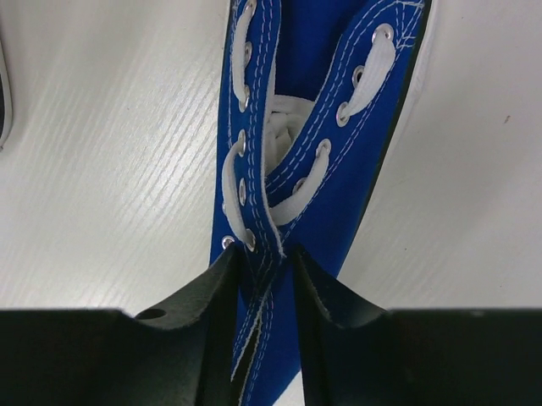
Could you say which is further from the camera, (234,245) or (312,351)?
(234,245)

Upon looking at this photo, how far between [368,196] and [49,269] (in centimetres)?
19.6

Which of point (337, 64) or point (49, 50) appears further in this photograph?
point (49, 50)

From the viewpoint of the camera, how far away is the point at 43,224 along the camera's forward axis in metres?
0.197

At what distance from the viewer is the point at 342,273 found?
18.7cm

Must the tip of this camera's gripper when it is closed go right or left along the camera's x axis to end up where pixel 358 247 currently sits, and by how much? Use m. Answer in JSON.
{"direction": "right", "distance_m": 0.051}

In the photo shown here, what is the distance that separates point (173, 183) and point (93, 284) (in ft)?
0.277

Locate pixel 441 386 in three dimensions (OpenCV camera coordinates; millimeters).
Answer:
(15, 16, 29)

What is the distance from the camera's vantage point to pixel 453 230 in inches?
6.95

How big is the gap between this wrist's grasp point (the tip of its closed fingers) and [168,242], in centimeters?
7.1

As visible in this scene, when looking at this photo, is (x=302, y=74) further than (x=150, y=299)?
No

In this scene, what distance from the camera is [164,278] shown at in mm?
198

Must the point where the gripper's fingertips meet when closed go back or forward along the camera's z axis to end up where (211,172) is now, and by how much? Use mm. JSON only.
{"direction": "forward", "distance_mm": 32}

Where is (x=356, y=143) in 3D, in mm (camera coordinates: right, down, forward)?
(37, -26, 141)

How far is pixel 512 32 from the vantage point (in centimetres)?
15.4

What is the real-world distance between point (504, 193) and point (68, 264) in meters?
0.251

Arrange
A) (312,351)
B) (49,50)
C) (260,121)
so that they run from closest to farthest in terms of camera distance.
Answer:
(312,351) < (260,121) < (49,50)

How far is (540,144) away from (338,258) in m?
0.116

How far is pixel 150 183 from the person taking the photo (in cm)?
18.5

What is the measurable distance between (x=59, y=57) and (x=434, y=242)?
0.225 metres

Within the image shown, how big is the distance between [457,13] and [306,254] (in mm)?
135

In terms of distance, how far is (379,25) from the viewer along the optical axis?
12.9 centimetres

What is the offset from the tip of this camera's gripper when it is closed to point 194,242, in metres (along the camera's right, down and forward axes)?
(-0.042, 0.002, 0.042)

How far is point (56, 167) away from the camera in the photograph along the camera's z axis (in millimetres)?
188

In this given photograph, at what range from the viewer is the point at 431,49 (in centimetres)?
15.9

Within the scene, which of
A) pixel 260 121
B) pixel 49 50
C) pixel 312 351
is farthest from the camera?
pixel 49 50

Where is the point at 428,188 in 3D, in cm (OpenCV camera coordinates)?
(8.3, -0.8, 17.3)
